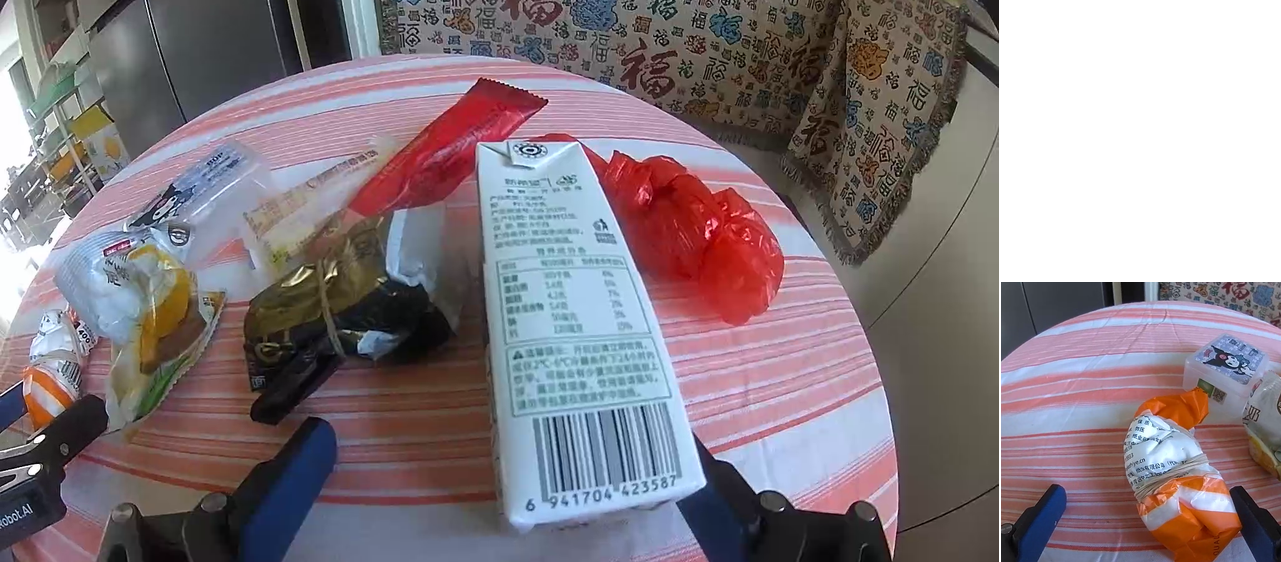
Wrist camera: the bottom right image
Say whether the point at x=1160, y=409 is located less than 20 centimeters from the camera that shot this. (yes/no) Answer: yes
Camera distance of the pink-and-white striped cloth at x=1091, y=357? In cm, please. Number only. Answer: 21.0
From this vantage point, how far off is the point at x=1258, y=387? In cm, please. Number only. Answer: 11.2
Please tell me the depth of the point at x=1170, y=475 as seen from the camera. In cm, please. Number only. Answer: 8.4
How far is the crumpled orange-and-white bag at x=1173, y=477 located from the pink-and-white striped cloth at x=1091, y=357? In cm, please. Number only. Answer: 17.6
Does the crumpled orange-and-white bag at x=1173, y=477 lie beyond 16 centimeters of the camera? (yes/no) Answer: no
